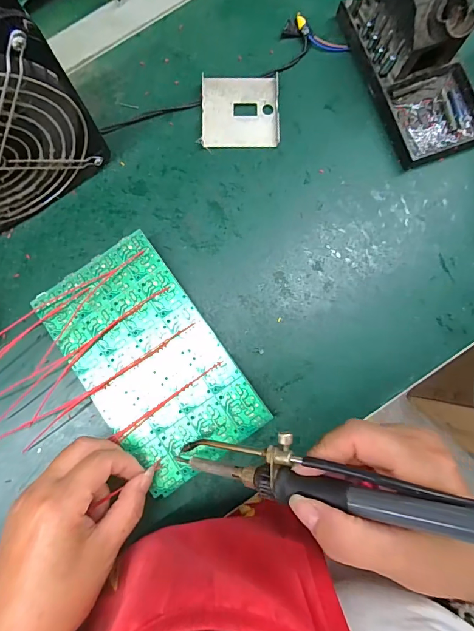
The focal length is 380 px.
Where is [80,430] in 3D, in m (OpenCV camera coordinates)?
(-0.129, 0.095, 0.306)

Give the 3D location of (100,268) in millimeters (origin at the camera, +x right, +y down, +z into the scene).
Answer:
(-109, -37, 293)

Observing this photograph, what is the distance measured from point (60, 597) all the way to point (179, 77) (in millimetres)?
402

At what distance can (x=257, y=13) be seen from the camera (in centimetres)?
35.3

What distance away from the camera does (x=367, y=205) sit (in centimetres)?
33.4

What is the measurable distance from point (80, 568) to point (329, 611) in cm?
13.7

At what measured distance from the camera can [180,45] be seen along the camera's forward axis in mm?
350

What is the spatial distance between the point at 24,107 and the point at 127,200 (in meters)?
0.111

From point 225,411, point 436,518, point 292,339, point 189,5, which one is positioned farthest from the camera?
point 189,5

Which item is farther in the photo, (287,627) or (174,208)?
(174,208)

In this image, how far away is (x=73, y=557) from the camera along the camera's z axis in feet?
0.687

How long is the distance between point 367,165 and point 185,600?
34.3cm

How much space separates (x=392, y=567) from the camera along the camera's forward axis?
186 millimetres

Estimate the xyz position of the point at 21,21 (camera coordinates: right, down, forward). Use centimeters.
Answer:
(-11.2, -15.3, 18.9)

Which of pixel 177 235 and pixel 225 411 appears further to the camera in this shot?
pixel 177 235

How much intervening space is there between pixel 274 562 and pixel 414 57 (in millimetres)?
383

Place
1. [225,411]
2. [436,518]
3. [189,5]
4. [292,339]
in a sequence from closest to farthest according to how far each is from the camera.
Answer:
[436,518] → [225,411] → [292,339] → [189,5]

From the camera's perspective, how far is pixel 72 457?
0.240 metres

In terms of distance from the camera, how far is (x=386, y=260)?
1.079 feet

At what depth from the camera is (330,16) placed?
35.5 cm

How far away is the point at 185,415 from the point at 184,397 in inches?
0.53

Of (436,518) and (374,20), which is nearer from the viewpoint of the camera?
(436,518)

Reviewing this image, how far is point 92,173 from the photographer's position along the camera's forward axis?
0.330 meters
